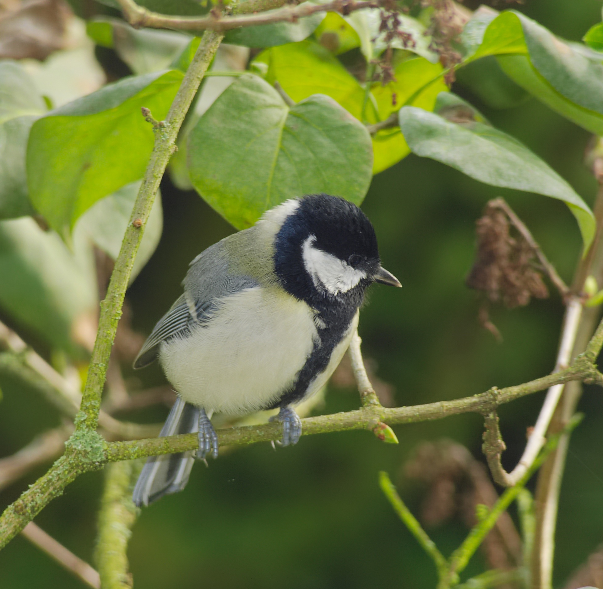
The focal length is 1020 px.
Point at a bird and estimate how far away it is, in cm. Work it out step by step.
Location: (260, 324)
Endpoints: (133, 498), (354, 206)
Span in pixels = √((354 - 133)² + (498 - 206)²) = 366 px
Actual span ≈ 13.5 cm
Distance = focal length · actual span / span in pixels = 1020 · 13.5 / 366 = 37.6 cm
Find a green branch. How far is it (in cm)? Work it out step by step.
Location: (355, 415)
Endpoints: (106, 455), (598, 379)
Span in pixels = √((598 - 106)² + (455 - 379)²) = 498 px
Actual span ≈ 15.4 cm
Distance = focal length · actual span / span in pixels = 1020 · 15.4 / 498 = 31.5 cm
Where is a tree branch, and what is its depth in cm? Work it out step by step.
Location: (138, 230)
Endpoints: (78, 426), (208, 31)
Span in pixels = √((208 - 78)² + (426 - 31)²) = 416 px
Actual span ≈ 12.2 cm
Distance = focal length · actual span / span in pixels = 1020 · 12.2 / 416 = 29.9 cm
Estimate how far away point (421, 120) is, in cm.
32.2
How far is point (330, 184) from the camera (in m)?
0.337
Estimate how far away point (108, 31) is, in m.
0.408
